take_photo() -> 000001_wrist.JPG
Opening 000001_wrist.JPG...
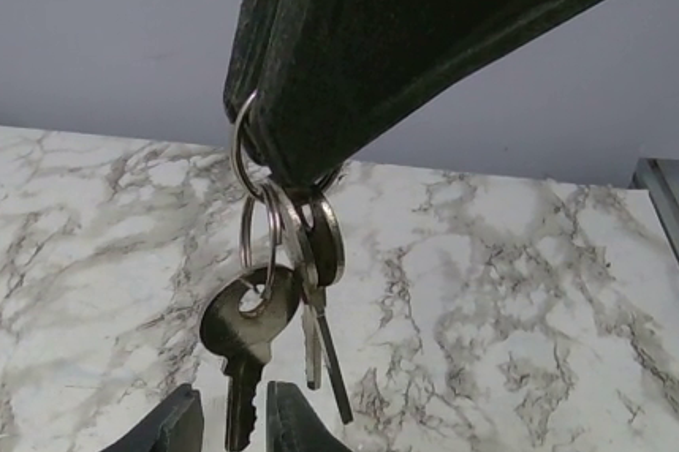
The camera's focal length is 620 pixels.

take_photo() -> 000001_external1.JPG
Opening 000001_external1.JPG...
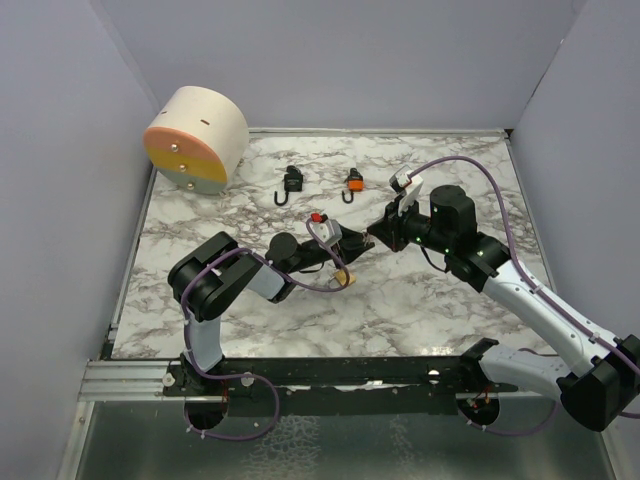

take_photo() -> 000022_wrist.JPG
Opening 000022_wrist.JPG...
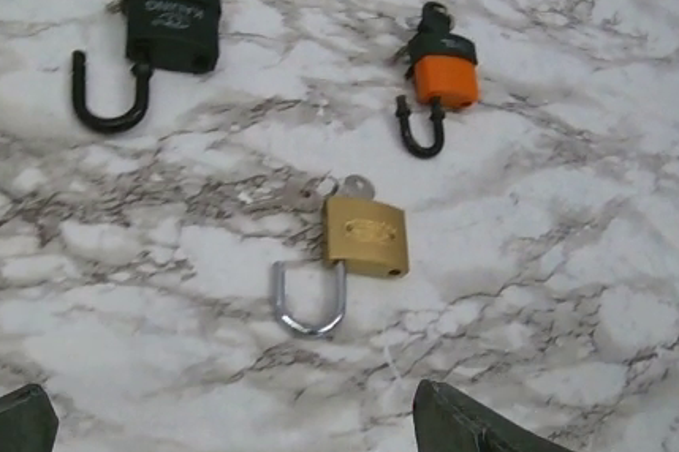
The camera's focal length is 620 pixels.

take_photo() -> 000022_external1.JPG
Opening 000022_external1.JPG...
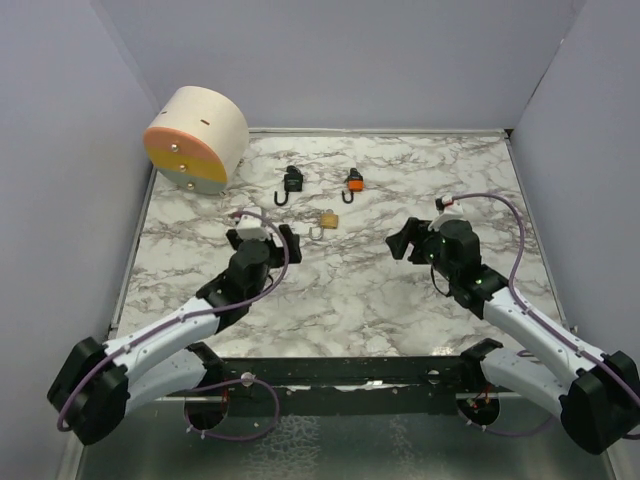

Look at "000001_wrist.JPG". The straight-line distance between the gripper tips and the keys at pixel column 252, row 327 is 4.6 cm.
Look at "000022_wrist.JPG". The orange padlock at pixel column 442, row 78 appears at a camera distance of 39.7 cm.
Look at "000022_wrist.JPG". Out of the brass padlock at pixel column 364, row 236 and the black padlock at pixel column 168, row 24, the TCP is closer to the brass padlock.
